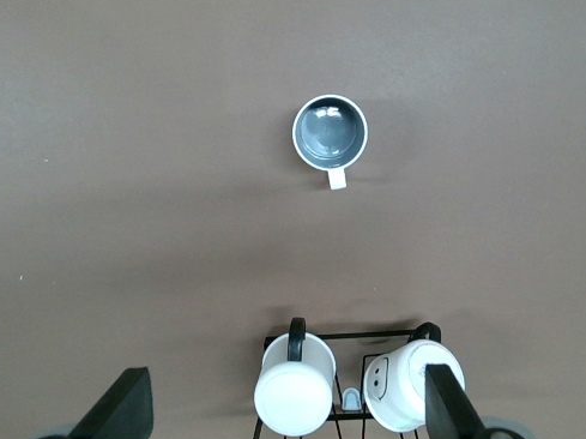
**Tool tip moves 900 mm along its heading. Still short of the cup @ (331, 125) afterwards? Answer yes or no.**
no

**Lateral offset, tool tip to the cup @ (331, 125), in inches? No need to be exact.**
right: 1

